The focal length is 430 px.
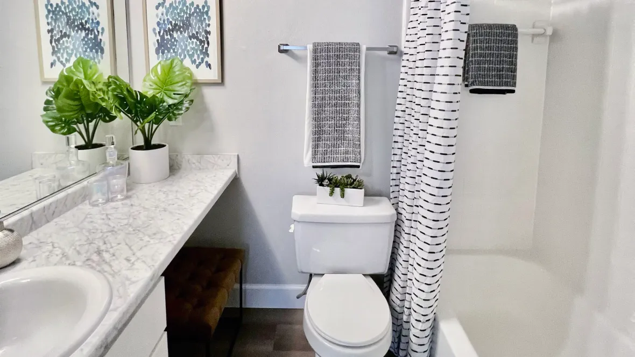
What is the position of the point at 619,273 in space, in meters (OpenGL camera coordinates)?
(1.08, -0.34, -1.55)

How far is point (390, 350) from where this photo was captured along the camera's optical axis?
200 centimetres

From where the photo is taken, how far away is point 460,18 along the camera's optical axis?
140cm

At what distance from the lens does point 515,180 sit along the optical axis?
2.19 m

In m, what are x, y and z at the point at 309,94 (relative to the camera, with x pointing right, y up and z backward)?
(-0.04, 0.39, -2.02)

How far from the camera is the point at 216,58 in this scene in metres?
2.08

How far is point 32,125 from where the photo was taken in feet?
4.66

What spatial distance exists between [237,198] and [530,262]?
150 cm

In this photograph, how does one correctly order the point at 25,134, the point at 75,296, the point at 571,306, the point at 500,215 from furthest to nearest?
the point at 500,215 → the point at 571,306 → the point at 25,134 → the point at 75,296

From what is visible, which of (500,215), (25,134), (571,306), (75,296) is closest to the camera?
(75,296)

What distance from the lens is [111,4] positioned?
1995 millimetres

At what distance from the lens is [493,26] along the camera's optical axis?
6.12ft

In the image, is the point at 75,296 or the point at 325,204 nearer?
the point at 75,296

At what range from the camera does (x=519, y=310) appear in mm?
2029

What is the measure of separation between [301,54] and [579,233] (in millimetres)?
1460

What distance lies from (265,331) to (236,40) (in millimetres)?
1436

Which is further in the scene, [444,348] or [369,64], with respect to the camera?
[369,64]

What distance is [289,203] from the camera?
225 cm

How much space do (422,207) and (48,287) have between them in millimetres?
1172

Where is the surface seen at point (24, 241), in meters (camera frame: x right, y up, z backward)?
(-0.86, -0.18, -1.27)

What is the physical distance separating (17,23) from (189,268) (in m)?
1.08

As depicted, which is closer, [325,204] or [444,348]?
[444,348]

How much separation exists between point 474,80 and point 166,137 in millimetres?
1494
